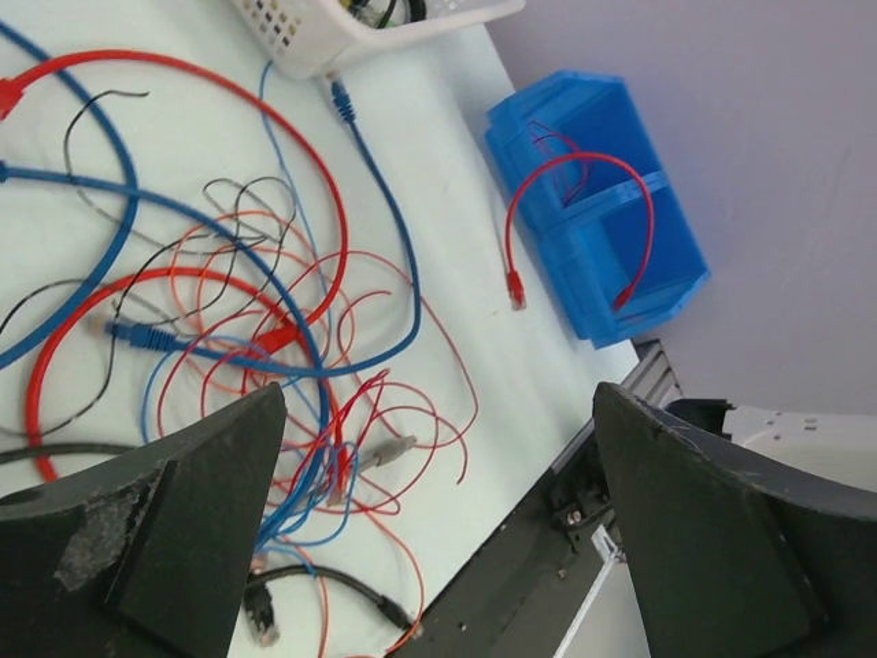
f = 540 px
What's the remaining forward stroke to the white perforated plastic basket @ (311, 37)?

~33.5 cm

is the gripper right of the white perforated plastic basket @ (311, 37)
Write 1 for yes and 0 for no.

1

